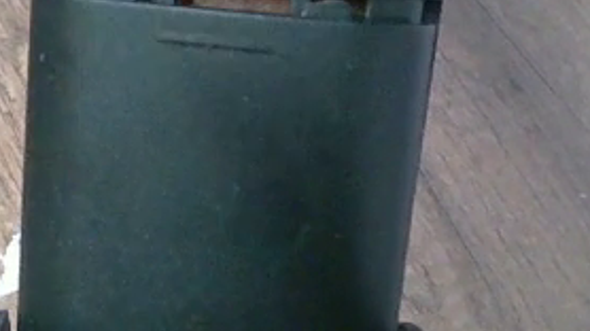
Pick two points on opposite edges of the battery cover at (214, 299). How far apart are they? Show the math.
True span ~ 3.9 cm
Endpoints: (21, 282), (396, 316)
Span in the image = sqrt((396 - 21)**2 + (316 - 282)**2) = 377 px
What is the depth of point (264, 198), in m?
0.08
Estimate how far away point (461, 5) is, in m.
0.35
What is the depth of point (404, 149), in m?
0.08
